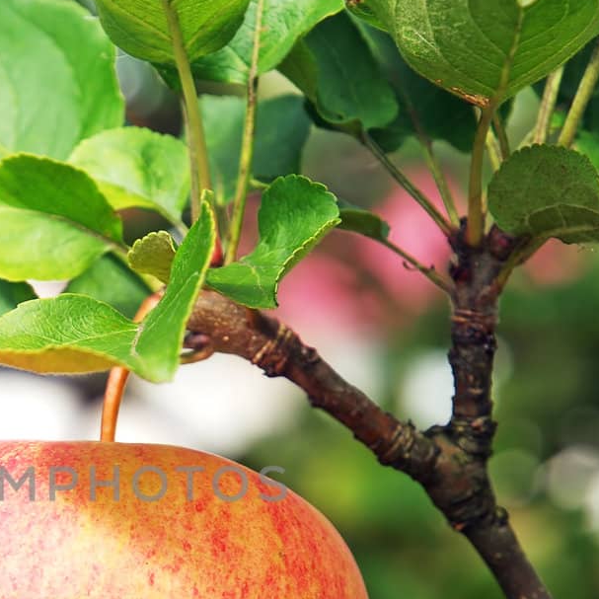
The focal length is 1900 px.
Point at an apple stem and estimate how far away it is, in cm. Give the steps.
Location: (121, 379)
Opposite edges: (101, 441), (158, 289)
Span in pixels = sqrt((158 - 101)^2 + (441 - 289)^2) = 162 px
Physical span ≈ 2.6 cm
Depth = focal length * physical span / span in pixels = 1900 * 2.6 / 162 = 30.5 cm
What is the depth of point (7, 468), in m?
0.283
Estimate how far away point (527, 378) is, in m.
0.598
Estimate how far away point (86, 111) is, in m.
0.302
